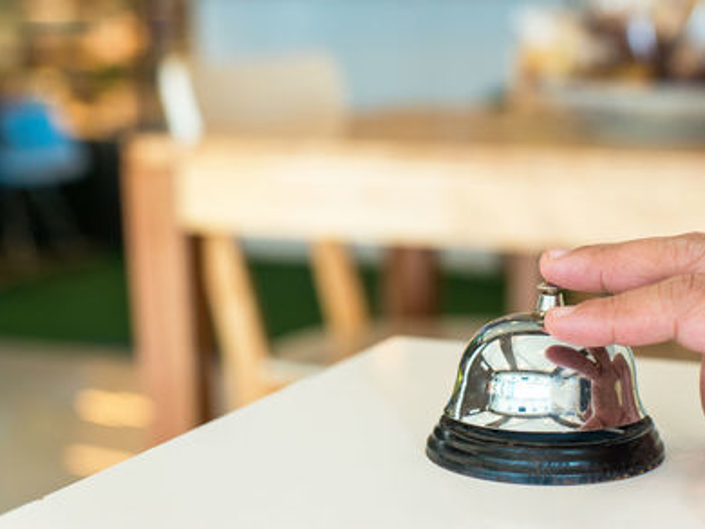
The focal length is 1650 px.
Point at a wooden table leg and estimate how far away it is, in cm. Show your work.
Pixel: (159, 289)
Edge pixels: (145, 141), (178, 434)
Span in pixels = √((178 − 145)² + (434 − 141)²) = 295 px
Real span ≈ 64.6 cm
Depth = focal length × real span / span in pixels = 1650 × 64.6 / 295 = 361.3 cm
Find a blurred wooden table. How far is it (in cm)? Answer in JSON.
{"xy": [411, 212], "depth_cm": 337.1}
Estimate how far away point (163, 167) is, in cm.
353.3
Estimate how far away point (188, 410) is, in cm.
366.1
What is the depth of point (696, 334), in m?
1.593
